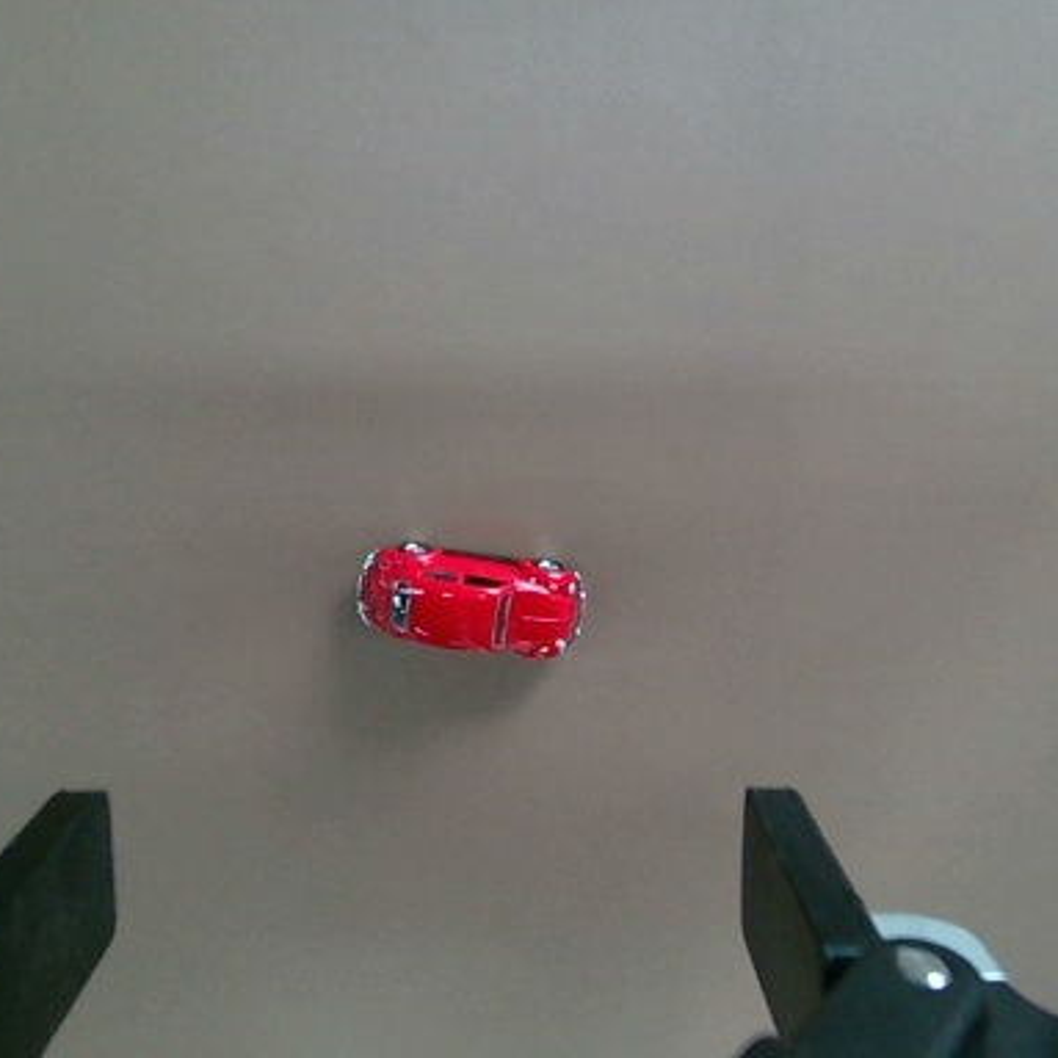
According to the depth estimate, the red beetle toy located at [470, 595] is 512 millimeters from the camera.
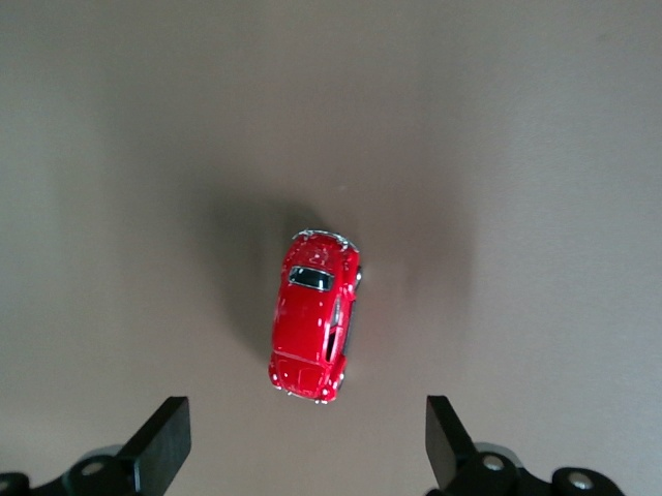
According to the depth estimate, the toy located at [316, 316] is 213 millimeters from the camera.
